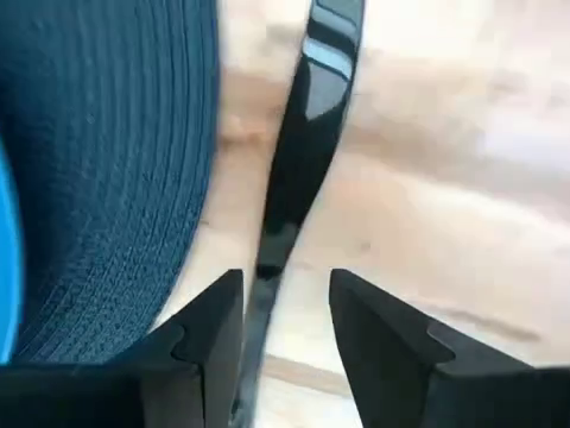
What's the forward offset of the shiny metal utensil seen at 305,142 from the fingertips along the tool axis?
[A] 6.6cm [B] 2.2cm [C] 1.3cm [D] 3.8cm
D
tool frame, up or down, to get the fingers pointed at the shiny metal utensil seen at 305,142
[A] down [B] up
B
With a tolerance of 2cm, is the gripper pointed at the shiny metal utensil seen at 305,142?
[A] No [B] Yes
A
